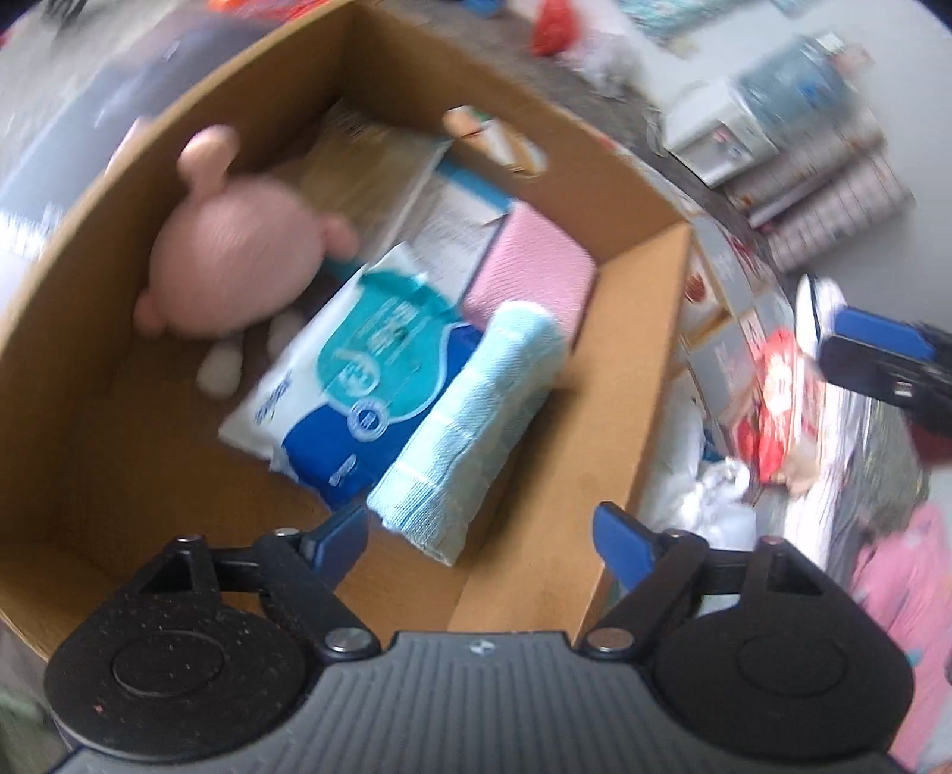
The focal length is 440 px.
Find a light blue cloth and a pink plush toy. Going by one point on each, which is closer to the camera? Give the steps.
Light blue cloth: pixel (428, 498), depth ≈ 19.8 cm
Pink plush toy: pixel (243, 246), depth ≈ 16.3 cm
Comparison: 16.3 < 19.8
Closer: pink plush toy
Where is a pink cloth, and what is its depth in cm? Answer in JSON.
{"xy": [534, 262], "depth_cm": 28.8}
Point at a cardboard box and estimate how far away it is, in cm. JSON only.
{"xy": [113, 461], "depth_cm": 17.6}
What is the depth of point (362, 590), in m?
0.227
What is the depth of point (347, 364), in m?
0.199
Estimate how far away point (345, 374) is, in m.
0.199
